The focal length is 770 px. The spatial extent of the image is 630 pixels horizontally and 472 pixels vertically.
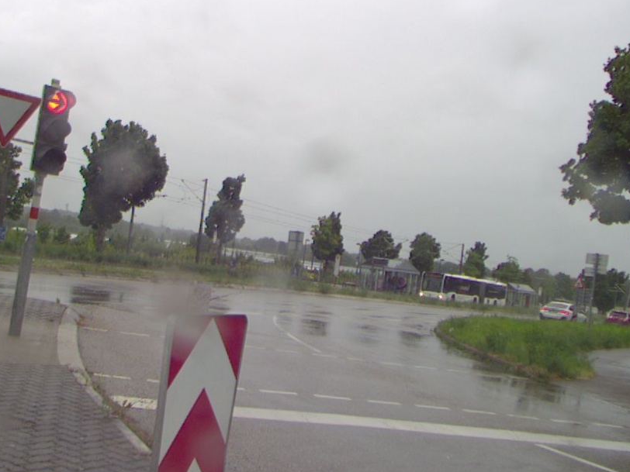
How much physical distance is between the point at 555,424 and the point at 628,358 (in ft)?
55.8

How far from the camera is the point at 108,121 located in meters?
50.4

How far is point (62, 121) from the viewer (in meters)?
9.81

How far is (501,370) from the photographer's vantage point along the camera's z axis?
673 inches

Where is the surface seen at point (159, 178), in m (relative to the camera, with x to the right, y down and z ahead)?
(-10.47, -3.71, 50.53)

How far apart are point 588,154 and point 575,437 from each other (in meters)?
14.5

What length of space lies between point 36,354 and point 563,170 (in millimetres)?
16732

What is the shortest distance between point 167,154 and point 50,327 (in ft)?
130

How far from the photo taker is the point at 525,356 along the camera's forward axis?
688 inches

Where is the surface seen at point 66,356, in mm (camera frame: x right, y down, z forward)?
(-3096, 1433, 9240)

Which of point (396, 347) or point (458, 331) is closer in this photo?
point (396, 347)

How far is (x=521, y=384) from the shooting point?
16567mm

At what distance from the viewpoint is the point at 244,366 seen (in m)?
11.0

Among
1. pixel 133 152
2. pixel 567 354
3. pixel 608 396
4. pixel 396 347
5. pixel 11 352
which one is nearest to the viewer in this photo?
pixel 11 352

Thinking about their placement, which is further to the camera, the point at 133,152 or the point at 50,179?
the point at 133,152

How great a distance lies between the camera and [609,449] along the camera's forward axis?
918 centimetres

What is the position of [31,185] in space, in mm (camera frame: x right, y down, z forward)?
(-23131, -3961, 60432)

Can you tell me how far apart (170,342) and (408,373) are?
4.08 m

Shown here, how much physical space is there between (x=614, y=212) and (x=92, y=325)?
1467 centimetres

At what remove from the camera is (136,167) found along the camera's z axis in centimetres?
4864

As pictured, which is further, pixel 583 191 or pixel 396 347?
pixel 583 191

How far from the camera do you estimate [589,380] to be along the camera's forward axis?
54.1ft

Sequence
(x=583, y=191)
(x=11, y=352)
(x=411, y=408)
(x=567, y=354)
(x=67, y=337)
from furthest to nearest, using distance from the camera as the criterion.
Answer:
(x=583, y=191) > (x=567, y=354) > (x=67, y=337) > (x=411, y=408) > (x=11, y=352)
